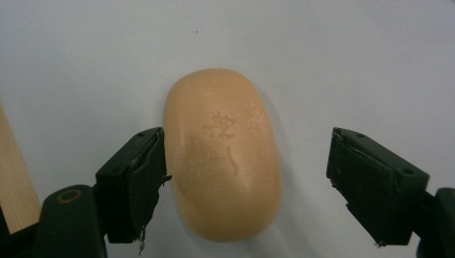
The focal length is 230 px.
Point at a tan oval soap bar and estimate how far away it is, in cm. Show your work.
Pixel: (223, 163)
Endpoints: (203, 70), (239, 239)
Span in the image = sqrt((239 - 203)^2 + (239 - 70)^2) = 173 px
Real span: about 9.1 cm
Depth = focal length * real span / span in the image = 230 * 9.1 / 173 = 12.1 cm
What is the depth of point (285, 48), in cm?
15.9
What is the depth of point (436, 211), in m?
0.06
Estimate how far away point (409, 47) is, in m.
0.16
